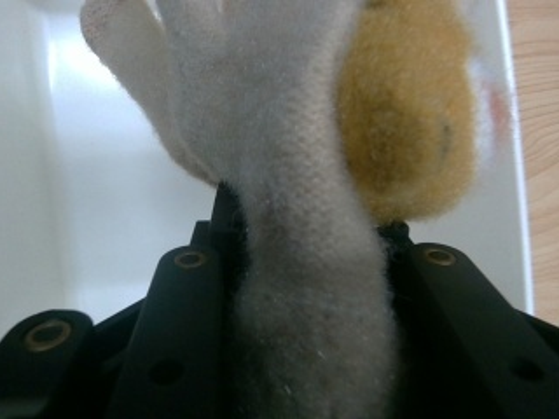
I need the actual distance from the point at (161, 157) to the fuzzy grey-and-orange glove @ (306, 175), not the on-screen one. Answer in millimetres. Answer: 153
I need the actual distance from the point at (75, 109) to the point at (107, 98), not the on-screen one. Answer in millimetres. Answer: 17
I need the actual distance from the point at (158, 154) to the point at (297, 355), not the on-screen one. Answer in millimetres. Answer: 163
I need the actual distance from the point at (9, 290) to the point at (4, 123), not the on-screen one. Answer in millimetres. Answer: 83
